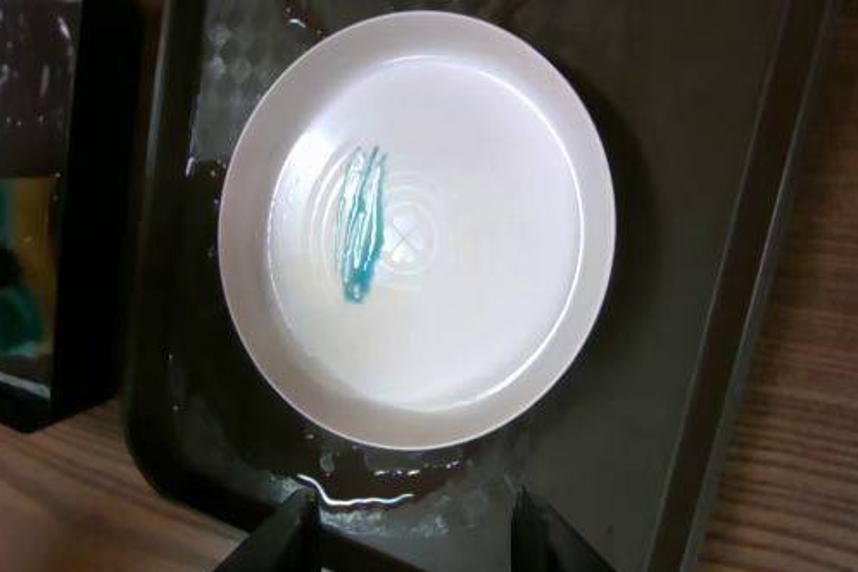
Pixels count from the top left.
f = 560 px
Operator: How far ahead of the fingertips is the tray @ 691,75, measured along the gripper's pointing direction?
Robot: 157 millimeters
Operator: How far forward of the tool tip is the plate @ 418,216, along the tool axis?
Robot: 177 millimeters
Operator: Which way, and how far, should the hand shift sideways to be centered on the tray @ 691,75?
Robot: 103 millimeters right
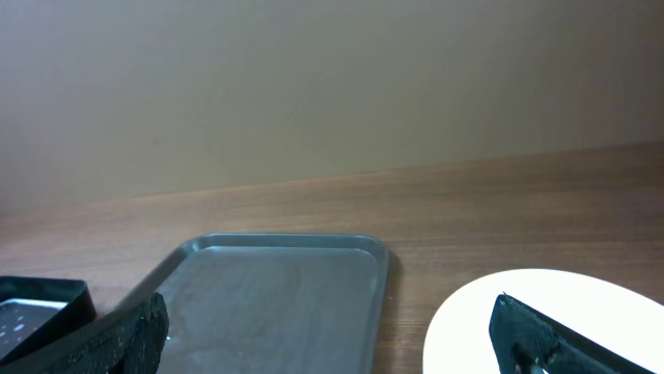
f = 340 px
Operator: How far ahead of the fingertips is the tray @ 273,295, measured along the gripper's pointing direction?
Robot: 215 millimeters
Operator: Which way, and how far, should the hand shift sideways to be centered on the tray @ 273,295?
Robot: 63 millimeters left
